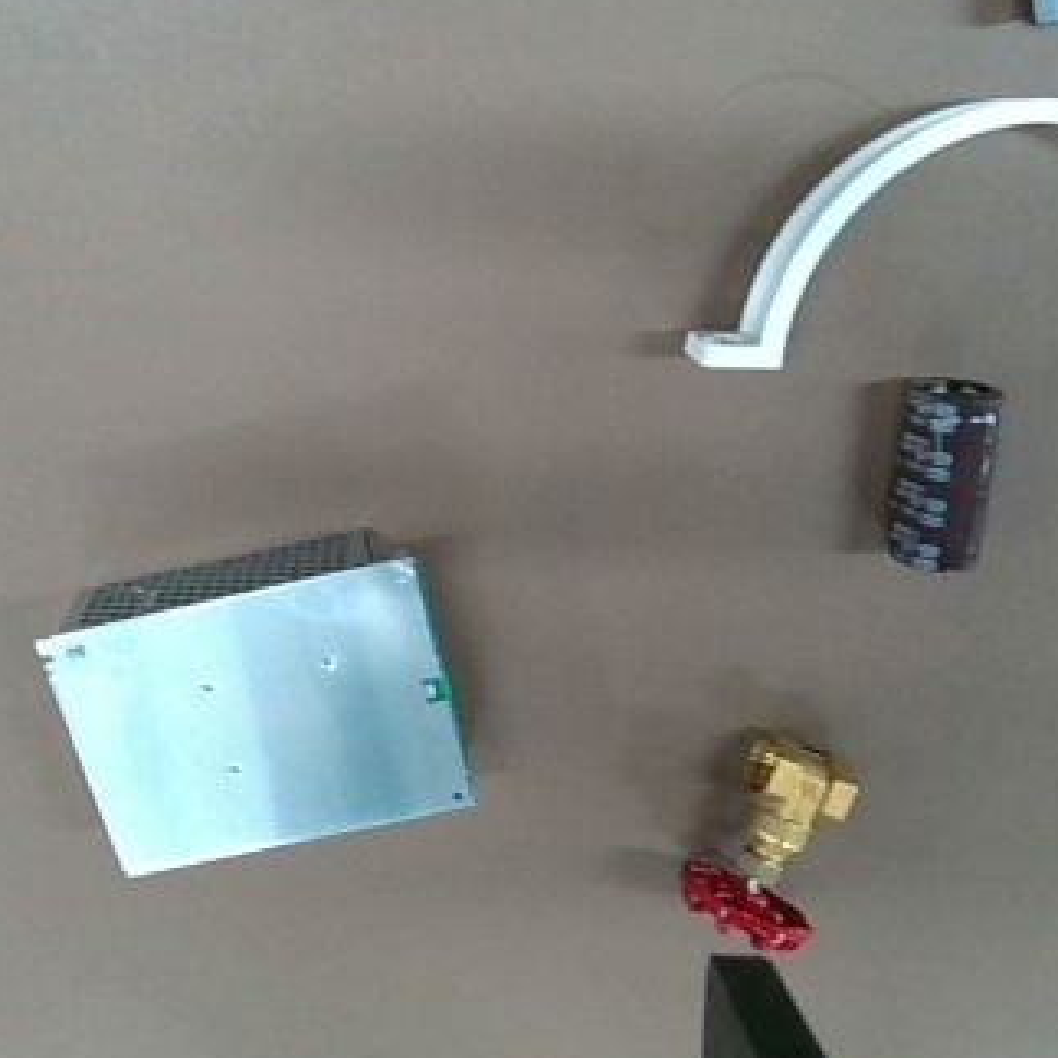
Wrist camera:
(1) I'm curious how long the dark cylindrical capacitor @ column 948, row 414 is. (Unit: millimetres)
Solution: ~66 mm
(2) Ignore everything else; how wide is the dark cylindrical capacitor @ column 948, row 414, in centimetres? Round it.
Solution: ~3 cm
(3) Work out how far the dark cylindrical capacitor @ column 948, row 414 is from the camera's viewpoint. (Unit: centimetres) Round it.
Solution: ~42 cm
